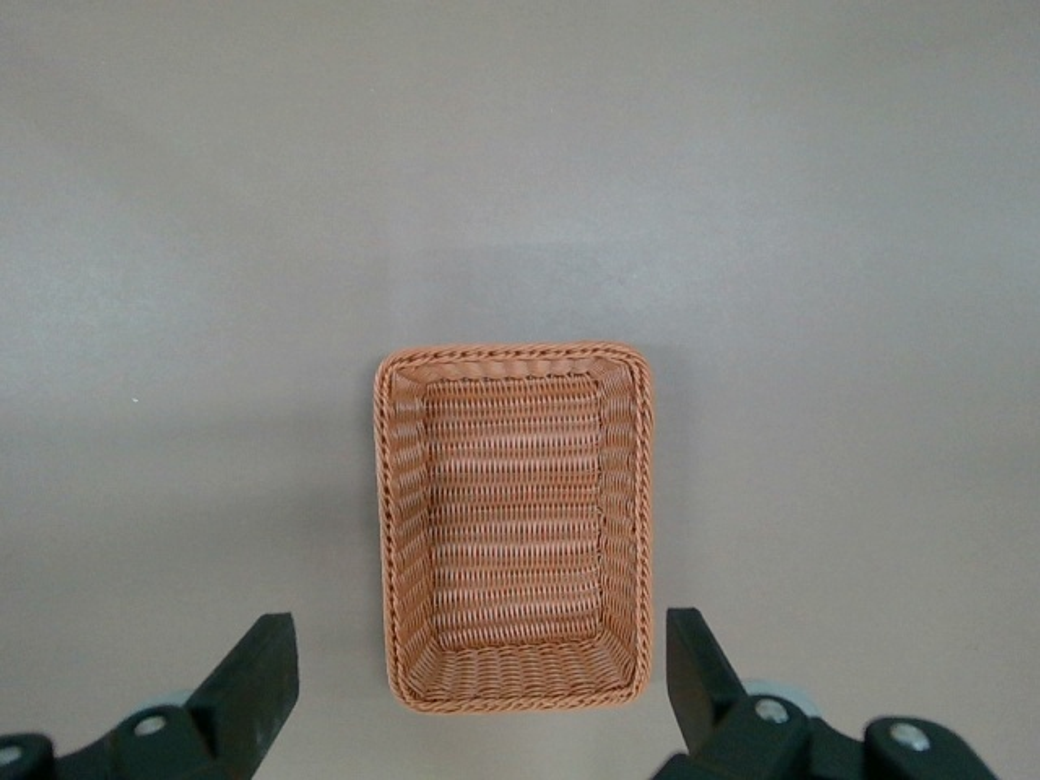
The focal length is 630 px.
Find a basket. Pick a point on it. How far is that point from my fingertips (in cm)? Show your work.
Where the fingertips would meet: at (482, 621), depth ~ 16.4 cm
Basket: at (514, 446), depth ~ 61.8 cm
Ahead = object depth - fingertip depth = 61.8 - 16.4 = 45.4 cm
Right of the fingertips ~ 0.1 cm
Down from the fingertips ~ -0.7 cm
Straight-line distance = sqrt(ahead**2 + right**2 + down**2) = sqrt(45.4**2 + 0.1**2 + (-0.7)**2) = 45.4 cm
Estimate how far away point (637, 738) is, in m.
0.653
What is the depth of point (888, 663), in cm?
65.0
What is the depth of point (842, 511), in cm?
63.3
